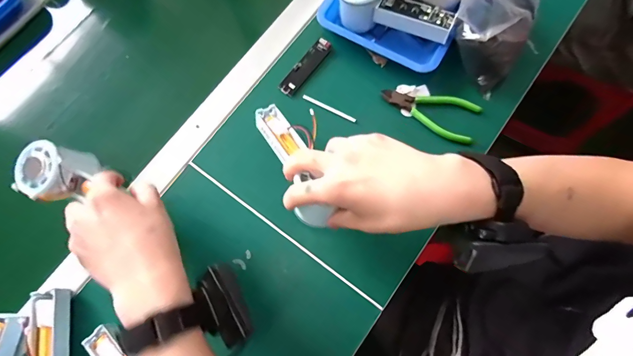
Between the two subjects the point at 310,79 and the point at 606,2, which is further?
the point at 606,2

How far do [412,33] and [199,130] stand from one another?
306 millimetres

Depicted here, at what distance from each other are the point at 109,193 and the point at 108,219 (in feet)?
0.086

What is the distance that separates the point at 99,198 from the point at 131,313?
0.341ft

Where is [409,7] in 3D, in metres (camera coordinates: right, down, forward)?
(0.115, -0.211, 0.417)

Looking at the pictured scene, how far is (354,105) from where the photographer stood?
0.447m

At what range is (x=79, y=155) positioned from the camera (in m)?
0.398

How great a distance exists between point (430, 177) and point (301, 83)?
25.2cm

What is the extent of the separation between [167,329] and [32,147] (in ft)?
0.867

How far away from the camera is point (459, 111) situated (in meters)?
0.436

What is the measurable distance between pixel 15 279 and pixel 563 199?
777 mm

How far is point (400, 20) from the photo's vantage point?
423 mm

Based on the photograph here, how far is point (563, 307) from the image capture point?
37.3cm

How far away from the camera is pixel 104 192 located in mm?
297

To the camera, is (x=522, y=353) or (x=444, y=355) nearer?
(x=522, y=353)

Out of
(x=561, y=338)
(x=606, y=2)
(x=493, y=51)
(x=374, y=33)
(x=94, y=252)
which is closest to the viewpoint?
(x=94, y=252)

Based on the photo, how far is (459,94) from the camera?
450mm

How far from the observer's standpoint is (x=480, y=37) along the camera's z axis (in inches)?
14.98

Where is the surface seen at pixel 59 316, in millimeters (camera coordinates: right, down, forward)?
(-283, 153, 371)

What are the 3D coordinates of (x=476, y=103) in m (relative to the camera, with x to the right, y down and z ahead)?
(0.209, -0.098, 0.441)

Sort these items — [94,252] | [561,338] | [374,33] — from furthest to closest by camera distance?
[374,33] → [561,338] → [94,252]

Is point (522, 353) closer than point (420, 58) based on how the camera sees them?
Yes

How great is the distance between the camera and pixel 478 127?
0.431m
